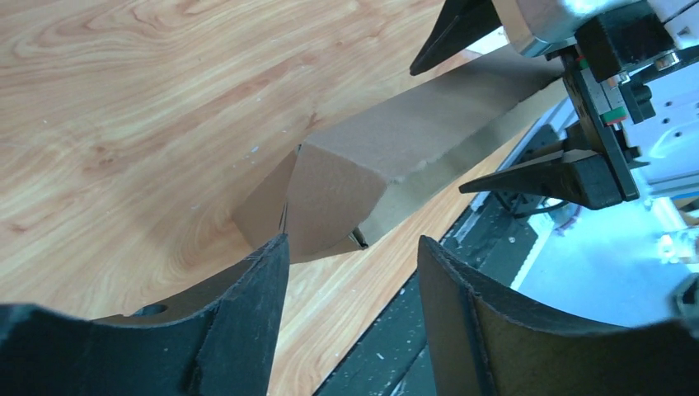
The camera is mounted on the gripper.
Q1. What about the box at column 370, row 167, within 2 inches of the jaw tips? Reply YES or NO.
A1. YES.

